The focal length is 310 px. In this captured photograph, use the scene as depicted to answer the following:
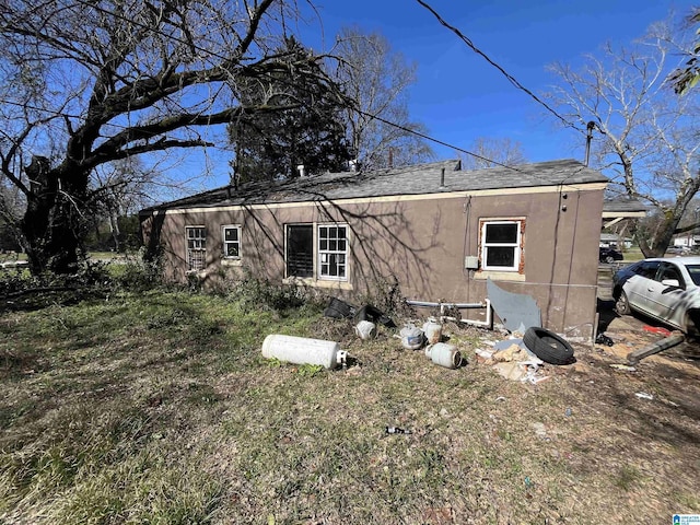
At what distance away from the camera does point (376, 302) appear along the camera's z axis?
8570 mm

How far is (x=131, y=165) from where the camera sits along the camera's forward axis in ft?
38.3

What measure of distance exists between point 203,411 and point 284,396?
3.35ft

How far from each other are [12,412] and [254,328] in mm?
3925

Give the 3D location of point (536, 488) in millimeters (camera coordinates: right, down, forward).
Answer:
(1685, 2041, 2818)

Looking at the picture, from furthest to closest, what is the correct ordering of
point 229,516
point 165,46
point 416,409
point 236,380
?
point 165,46 > point 236,380 > point 416,409 > point 229,516

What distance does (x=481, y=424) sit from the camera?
3762 mm

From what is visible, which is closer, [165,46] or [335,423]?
[335,423]

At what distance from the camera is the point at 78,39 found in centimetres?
765

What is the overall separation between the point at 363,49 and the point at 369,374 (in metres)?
20.7

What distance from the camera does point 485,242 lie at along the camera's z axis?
733cm

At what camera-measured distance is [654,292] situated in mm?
7617

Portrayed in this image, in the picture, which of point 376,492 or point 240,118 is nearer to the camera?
point 376,492

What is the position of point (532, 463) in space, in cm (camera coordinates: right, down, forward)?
(184, 202, 314)

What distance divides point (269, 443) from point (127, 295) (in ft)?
30.7

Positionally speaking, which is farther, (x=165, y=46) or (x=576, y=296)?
(x=165, y=46)

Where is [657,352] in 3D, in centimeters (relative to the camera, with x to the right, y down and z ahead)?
(610, 179, 618)

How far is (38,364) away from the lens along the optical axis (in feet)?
17.1

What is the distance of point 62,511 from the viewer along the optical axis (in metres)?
2.38

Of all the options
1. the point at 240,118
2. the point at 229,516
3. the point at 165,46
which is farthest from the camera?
the point at 240,118

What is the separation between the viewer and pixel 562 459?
3.20 m

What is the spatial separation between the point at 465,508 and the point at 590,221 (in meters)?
6.04

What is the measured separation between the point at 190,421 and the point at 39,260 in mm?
11433
